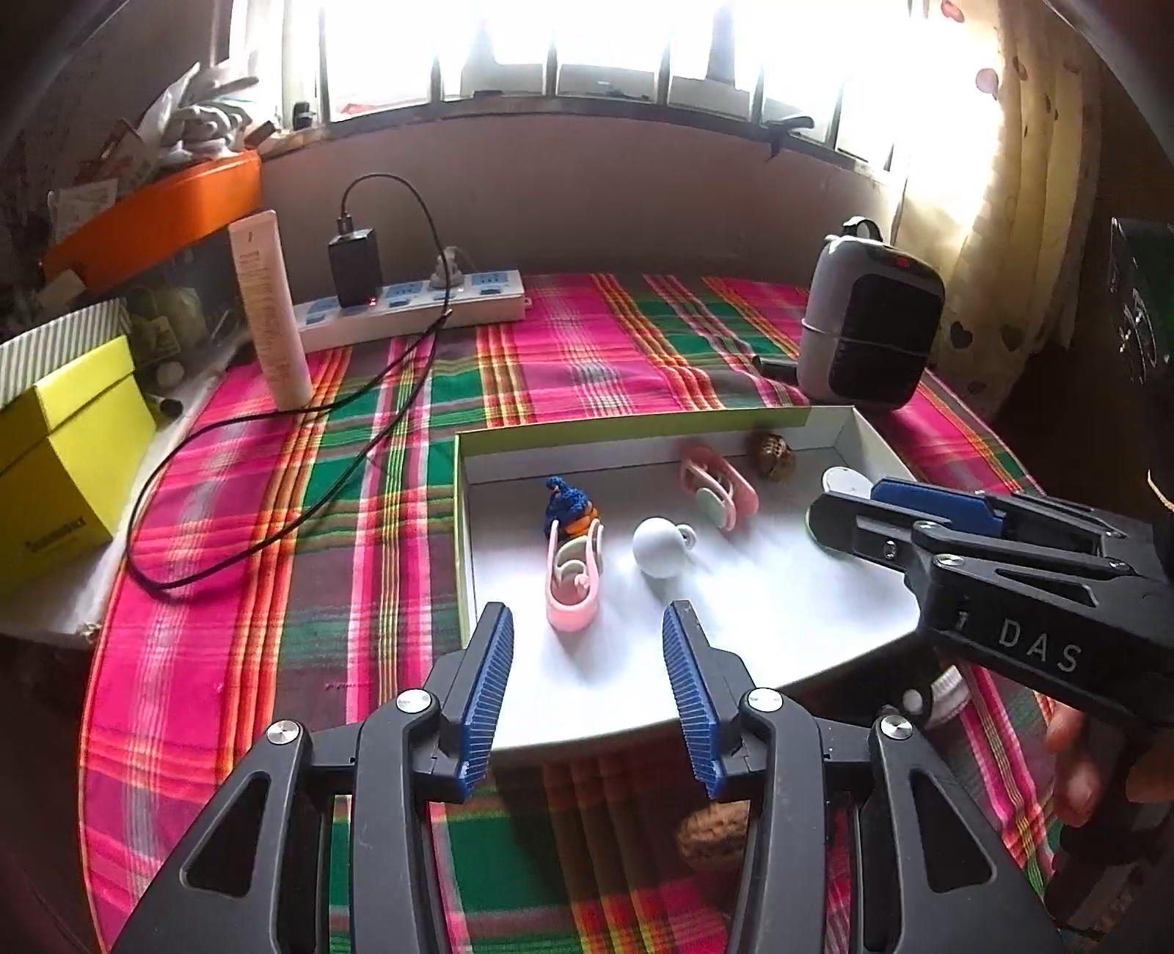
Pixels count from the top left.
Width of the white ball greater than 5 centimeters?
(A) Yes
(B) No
B
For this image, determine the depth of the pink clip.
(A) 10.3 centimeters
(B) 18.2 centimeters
B
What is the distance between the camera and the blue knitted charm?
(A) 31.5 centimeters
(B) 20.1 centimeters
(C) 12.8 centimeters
B
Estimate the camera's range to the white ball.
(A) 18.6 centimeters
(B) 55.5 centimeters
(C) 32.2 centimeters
A
